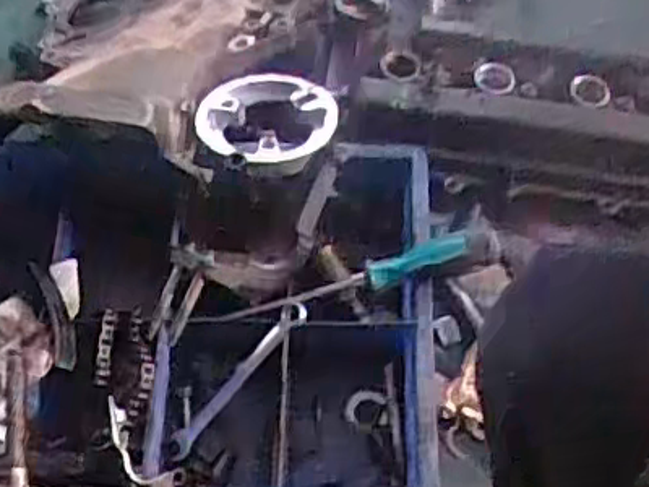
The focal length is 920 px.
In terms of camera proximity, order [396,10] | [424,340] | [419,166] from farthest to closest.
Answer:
[396,10]
[419,166]
[424,340]

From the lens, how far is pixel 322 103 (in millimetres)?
827

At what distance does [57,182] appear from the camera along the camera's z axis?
2.505ft

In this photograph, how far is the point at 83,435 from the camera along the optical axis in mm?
715

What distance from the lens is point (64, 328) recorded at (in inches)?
28.15

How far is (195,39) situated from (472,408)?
0.423 m

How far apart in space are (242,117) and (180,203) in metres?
0.099

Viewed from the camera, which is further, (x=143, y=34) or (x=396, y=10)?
(x=396, y=10)

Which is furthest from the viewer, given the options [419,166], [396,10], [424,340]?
[396,10]

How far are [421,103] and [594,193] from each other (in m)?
0.183

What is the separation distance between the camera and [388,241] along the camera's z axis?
0.882 m

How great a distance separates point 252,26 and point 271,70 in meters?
0.056

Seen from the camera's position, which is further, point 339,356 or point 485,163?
point 485,163

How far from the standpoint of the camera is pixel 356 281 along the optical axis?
2.466ft

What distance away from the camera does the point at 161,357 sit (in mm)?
738

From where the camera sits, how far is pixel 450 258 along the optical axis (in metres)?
0.727

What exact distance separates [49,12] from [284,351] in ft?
1.590

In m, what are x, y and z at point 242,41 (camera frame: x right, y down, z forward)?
(-0.079, -0.194, 0.883)

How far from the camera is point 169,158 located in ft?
2.407

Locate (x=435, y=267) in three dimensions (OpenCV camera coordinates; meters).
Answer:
(0.087, 0.019, 0.728)

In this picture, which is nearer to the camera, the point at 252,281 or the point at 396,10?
the point at 252,281

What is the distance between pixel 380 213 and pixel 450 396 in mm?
183

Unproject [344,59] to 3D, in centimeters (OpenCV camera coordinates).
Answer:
(2.0, -18.5, 92.7)
